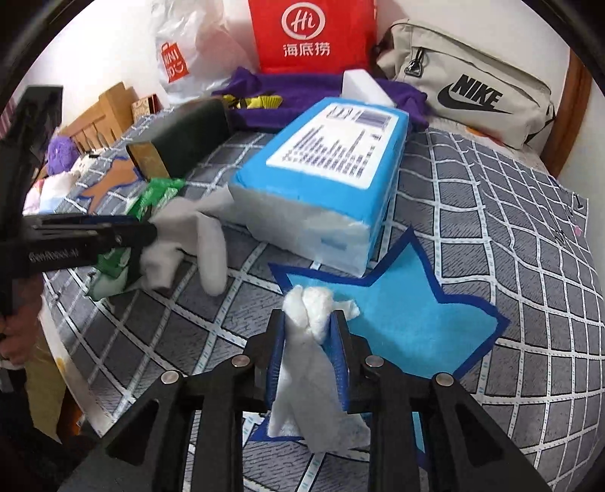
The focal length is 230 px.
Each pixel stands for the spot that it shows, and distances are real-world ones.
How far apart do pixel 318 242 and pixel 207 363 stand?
10.1 cm

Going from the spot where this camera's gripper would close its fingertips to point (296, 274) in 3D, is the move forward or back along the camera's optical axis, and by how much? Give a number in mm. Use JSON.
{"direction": "forward", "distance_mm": 22}

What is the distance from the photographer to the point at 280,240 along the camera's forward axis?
0.16 m

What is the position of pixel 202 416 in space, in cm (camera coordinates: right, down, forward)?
(-2.9, 4.3, 4.8)

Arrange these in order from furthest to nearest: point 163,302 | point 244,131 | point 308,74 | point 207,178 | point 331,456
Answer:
point 308,74 > point 244,131 > point 207,178 > point 163,302 > point 331,456

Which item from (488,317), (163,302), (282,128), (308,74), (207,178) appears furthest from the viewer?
(308,74)

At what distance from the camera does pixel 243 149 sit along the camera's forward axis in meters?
0.25

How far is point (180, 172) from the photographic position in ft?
0.74

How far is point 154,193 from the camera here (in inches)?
7.72

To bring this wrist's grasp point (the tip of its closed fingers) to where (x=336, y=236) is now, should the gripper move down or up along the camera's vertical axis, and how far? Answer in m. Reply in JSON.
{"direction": "up", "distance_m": 0.048}

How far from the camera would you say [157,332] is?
0.13 meters

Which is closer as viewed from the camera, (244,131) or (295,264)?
(295,264)

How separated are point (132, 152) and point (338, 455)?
341 mm

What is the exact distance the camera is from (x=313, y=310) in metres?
0.11

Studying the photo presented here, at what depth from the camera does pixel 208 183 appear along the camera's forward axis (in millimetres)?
216

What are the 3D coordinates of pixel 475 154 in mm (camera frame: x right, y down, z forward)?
(233, -144, 239)

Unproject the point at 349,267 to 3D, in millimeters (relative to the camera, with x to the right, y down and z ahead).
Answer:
(27, 6, 144)

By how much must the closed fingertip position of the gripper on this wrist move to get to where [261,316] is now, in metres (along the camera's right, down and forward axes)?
(-0.029, -0.001, 0.006)

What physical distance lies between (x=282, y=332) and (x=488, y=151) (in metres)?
0.37

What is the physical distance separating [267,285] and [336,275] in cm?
4.5

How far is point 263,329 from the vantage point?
0.13 metres

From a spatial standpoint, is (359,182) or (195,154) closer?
(359,182)

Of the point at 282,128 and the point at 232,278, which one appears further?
the point at 282,128

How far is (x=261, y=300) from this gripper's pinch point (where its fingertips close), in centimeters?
3.3

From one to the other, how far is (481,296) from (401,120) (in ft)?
0.50

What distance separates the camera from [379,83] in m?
0.31

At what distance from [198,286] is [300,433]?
115 mm
